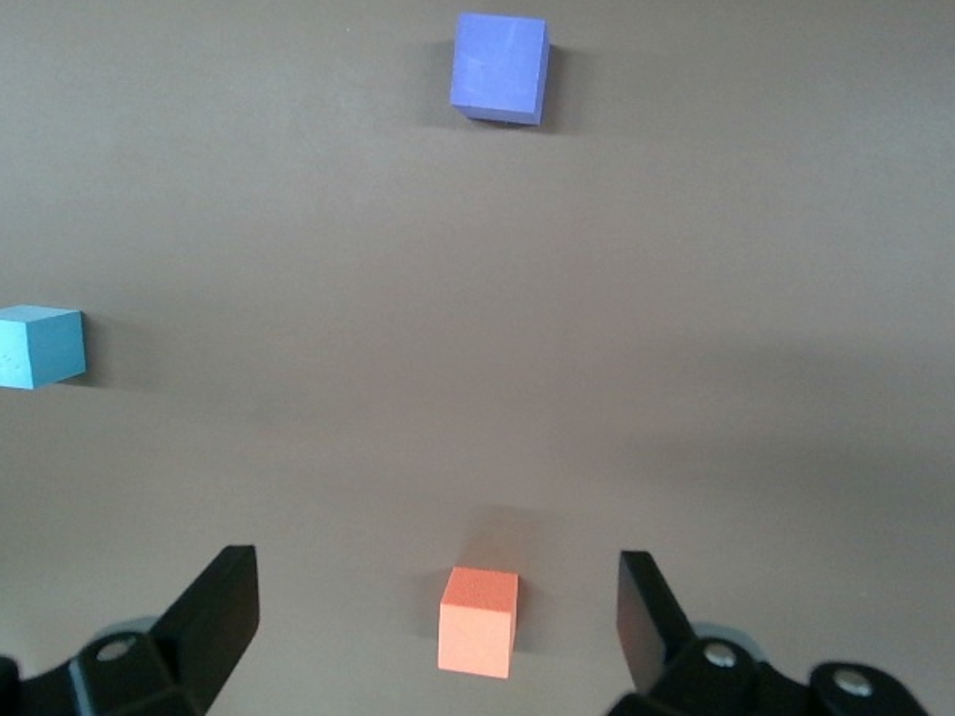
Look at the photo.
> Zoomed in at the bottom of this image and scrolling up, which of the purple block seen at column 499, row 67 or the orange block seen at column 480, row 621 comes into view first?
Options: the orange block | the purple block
the orange block
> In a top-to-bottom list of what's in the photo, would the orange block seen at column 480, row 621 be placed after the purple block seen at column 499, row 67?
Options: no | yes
yes
